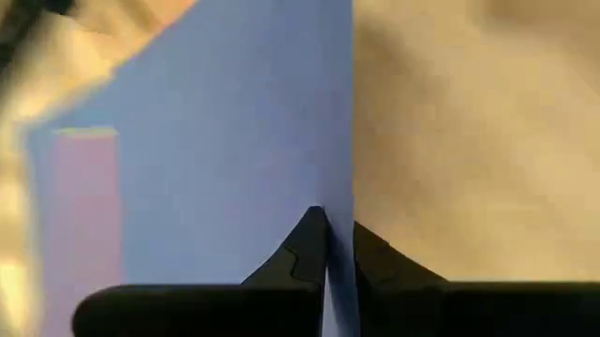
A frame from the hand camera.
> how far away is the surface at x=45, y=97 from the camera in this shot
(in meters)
About 0.355 meters from the camera.
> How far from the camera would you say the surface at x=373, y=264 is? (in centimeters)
Somewhere near 6.5 centimeters.
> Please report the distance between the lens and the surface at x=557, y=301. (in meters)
The camera is 0.034 meters from the surface at x=557, y=301.
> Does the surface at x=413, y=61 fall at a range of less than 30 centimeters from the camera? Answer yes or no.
Yes
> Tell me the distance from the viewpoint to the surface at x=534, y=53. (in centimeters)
Looks like 17.7 centimeters.
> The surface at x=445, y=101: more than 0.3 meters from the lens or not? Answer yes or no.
No
